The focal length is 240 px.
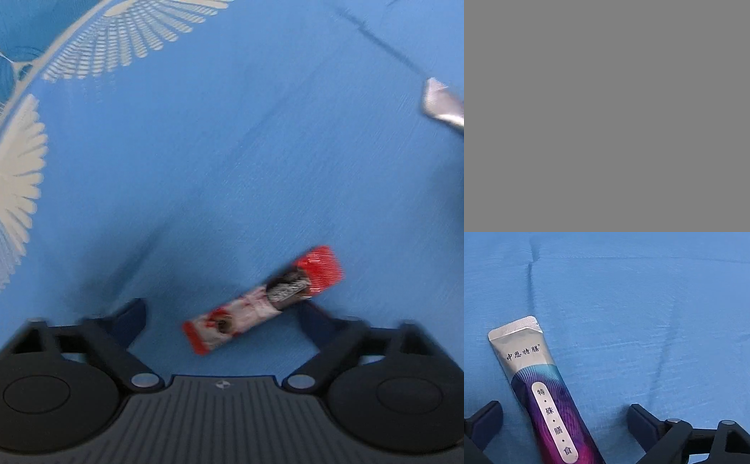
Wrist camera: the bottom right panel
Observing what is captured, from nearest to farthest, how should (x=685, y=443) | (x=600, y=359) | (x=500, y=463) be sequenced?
(x=685, y=443) → (x=500, y=463) → (x=600, y=359)

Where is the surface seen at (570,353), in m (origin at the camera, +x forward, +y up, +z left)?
(0.173, -0.004, 0.026)

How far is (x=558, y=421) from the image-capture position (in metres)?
0.134

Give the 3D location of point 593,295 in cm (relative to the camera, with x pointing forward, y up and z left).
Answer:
(20.6, 4.4, 1.1)

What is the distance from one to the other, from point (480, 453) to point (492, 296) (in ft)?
0.530

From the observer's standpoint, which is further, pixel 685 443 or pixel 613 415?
pixel 613 415

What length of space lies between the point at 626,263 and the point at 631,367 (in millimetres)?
118

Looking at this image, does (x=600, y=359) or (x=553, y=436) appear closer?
(x=553, y=436)

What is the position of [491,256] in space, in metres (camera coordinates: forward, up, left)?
(0.220, 0.096, 0.116)

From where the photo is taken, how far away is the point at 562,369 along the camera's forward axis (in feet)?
0.543

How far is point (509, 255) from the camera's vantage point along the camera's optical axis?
0.731 feet

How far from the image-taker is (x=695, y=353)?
0.189m

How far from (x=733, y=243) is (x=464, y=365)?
0.369 m

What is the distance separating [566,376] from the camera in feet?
0.536

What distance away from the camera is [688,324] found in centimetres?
20.4

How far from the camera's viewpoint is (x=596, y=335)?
0.604 feet

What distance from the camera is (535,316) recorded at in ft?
0.591

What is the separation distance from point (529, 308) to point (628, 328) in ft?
0.264

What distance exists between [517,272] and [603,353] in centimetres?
11.4

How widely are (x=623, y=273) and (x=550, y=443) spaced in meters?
0.167

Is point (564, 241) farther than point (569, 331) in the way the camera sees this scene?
Yes

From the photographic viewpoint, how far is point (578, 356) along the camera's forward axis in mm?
173

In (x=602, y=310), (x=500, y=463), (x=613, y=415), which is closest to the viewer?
(x=500, y=463)
